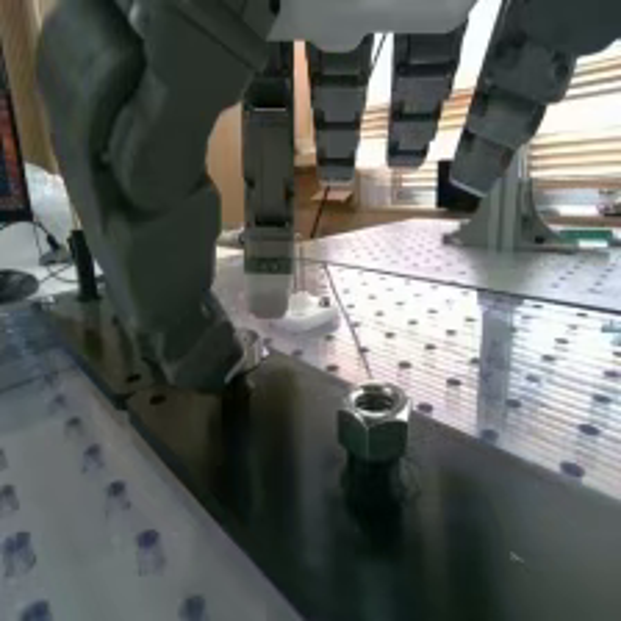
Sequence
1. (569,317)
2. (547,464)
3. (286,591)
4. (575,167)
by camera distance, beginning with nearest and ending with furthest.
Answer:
1. (286,591)
2. (547,464)
3. (569,317)
4. (575,167)

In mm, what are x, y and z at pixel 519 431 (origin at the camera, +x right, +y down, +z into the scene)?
(72, 32, 132)

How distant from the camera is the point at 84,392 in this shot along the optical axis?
17.4 centimetres

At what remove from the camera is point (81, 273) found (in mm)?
283

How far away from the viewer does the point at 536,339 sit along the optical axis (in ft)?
0.661

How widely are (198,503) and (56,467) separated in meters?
0.056

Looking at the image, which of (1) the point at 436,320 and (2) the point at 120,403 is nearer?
(2) the point at 120,403

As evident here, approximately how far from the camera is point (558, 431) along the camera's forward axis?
13.1 cm

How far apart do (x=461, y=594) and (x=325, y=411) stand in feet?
0.224

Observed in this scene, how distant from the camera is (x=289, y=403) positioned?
144 millimetres

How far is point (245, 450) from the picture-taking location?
0.120 metres

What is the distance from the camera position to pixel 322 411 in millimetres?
137

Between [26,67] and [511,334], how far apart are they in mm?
2658

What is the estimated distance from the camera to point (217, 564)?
9.2 cm

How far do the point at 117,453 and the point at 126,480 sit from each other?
0.016 metres

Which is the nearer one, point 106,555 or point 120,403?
point 106,555

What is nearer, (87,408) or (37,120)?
(87,408)

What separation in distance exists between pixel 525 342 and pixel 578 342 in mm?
26

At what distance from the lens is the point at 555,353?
186 millimetres

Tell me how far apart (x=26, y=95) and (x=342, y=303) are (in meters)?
2.545

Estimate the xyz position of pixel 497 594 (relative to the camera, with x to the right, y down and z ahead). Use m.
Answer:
(0.037, 0.043, 0.076)

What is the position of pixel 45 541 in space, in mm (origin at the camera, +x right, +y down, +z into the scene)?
(-72, 47, 101)

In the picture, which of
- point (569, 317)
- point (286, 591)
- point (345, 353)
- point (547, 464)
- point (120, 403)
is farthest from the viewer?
point (569, 317)
